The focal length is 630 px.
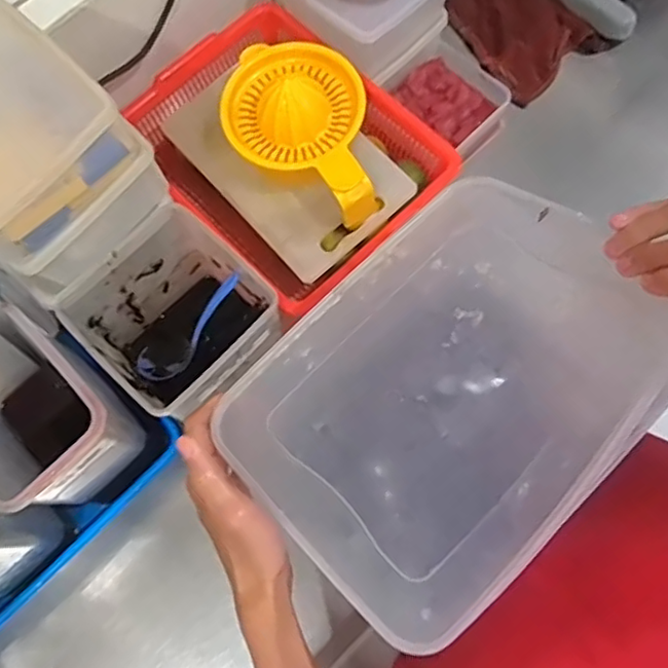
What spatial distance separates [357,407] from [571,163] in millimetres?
690

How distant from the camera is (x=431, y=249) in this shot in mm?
463

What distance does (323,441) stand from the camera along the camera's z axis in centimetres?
42.6

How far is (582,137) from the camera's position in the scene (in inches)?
35.88

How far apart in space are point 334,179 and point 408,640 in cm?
38.1

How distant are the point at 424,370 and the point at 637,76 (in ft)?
2.053

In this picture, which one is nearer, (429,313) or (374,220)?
(429,313)

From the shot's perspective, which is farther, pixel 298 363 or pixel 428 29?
pixel 428 29

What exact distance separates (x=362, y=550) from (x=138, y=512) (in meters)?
0.302

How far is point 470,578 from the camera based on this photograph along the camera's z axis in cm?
37.1

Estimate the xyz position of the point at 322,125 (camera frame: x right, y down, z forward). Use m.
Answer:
(-0.011, -0.195, 0.588)

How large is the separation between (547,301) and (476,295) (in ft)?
0.165

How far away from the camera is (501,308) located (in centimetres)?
42.5

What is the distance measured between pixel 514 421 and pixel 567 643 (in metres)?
0.127

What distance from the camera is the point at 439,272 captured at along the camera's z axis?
454mm

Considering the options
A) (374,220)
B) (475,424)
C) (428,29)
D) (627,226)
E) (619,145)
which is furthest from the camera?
(619,145)

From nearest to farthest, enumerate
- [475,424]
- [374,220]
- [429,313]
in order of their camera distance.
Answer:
[475,424]
[429,313]
[374,220]

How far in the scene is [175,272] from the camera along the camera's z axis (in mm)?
605

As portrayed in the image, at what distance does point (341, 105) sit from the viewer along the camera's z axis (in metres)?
0.604

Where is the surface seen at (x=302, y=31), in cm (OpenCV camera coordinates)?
(-3.4, -32.5, 67.5)

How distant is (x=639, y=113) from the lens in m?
0.849

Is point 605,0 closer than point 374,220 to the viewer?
No

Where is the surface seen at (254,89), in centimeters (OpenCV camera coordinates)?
(-7.7, -23.7, 61.0)
